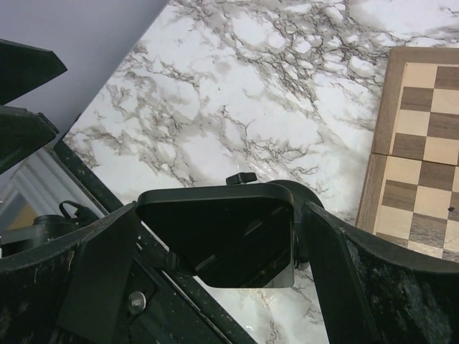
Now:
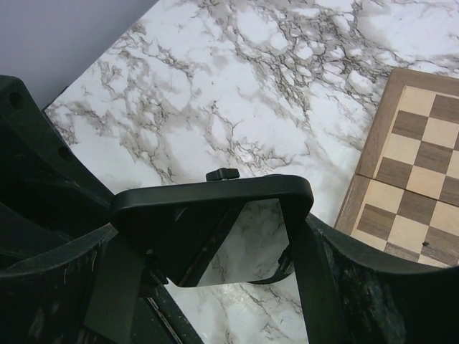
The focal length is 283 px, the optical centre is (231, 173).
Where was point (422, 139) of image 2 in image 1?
[431, 110]
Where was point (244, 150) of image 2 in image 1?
[260, 147]
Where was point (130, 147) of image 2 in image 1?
[149, 162]
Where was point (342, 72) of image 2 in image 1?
[342, 60]
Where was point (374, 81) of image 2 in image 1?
[375, 63]
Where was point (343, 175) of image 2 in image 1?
[360, 156]
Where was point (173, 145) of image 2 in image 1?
[190, 153]
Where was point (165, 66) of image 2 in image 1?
[171, 80]
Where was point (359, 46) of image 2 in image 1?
[355, 33]
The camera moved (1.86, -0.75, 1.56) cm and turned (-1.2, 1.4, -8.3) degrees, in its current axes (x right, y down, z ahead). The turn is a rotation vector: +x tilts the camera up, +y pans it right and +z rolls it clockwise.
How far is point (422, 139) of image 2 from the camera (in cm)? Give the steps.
Same point in image 1: (431, 110)
Lens distortion: small
With the camera's turn undone = (431, 110) rotated by (1.2, -1.4, 8.3) degrees = (429, 134)
Shift in x = 429 − 422 = 7 px, too small to triangulate
Depth ≈ 30.3 cm
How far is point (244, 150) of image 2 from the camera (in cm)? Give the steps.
Same point in image 1: (260, 147)
Lens distortion: small
With the camera's turn undone = (260, 147) rotated by (1.2, -1.4, 8.3) degrees = (257, 145)
Shift in x = 257 − 244 = 13 px
Pixels from centre = 257 − 231 = 26 px
Depth = (focal length × move right − pixels from centre × move ahead) ÷ shift = (283 × 1.86 − 26 × 1.56) ÷ 13 = (526.38 − 40.56) ÷ 13 = 485.82 ÷ 13 = 37.4 cm
